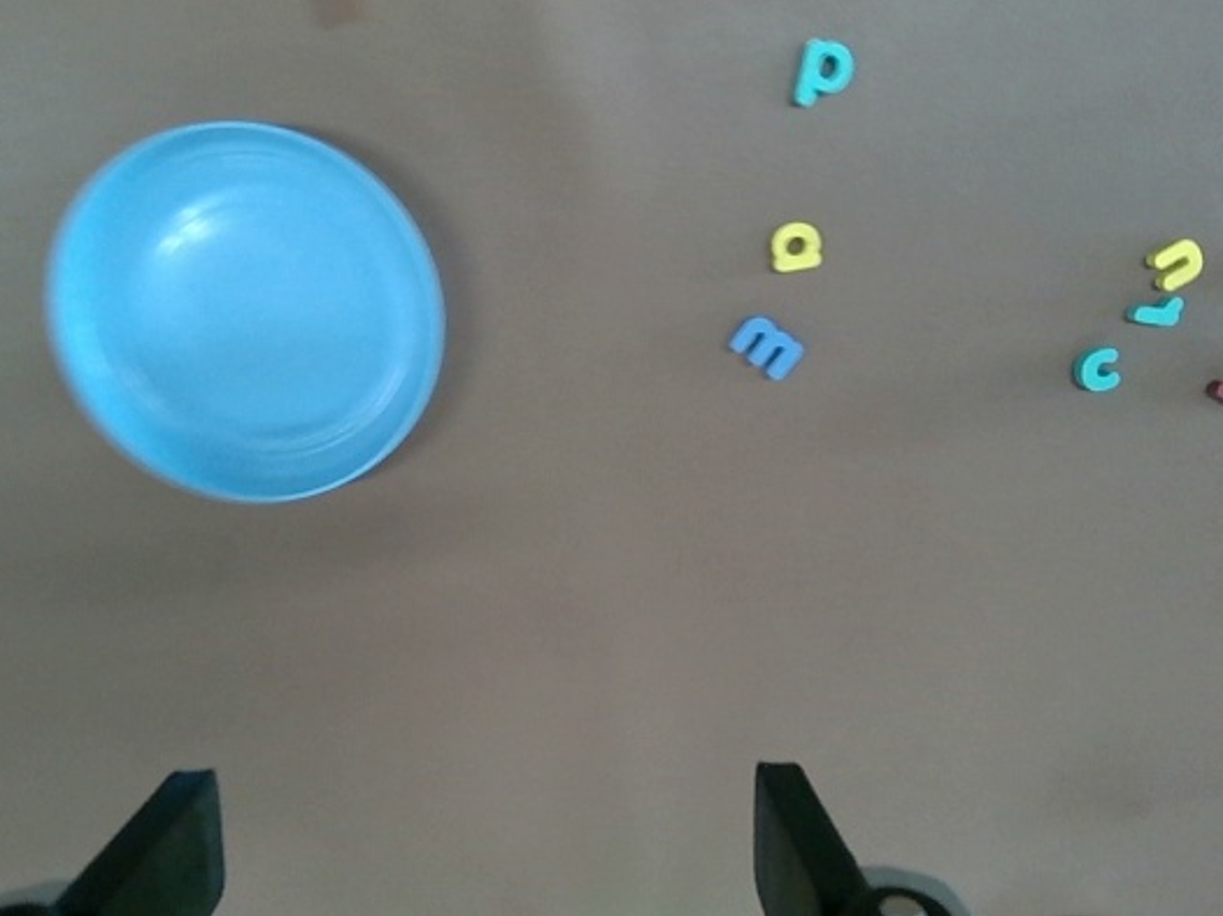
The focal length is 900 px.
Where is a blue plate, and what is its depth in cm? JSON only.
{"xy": [245, 303], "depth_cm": 48.1}
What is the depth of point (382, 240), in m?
0.47
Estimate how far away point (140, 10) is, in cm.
44.0
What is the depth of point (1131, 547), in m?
0.55
